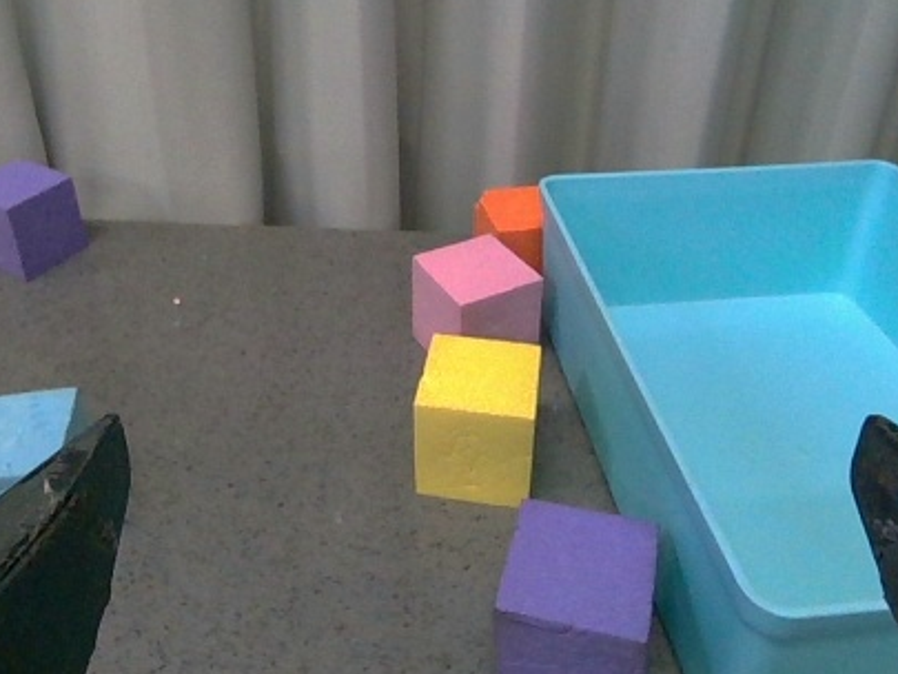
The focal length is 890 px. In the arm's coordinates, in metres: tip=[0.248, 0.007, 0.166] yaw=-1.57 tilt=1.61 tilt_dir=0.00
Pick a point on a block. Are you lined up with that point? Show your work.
Block: at (579, 575)
Spot straight below the gripper: below the image
Error right in the image ≈ 0.056 m
Error up in the image ≈ 0.166 m
Image right, in the arm's axes = (cos(yaw), sin(yaw)) = (cos(-1.57), sin(-1.57)) = (0.001, -1.000)
Image up, in the arm's axes = (-sin(yaw), cos(yaw)) = (1.000, 0.001)
Move = error right · image right + error up · image up = 0.056 · (0.001, -1.000) + 0.166 · (1.000, 0.001) = (0.166, -0.056) m
Goal = tip + move = (0.248, 0.007) + (0.166, -0.056) = (0.414, -0.049) m
Distance to move = √(0.166² + (-0.056)²) = 0.175 m
Lined up (within 0.02 m)? 0.175 ≥ 0.02, so no
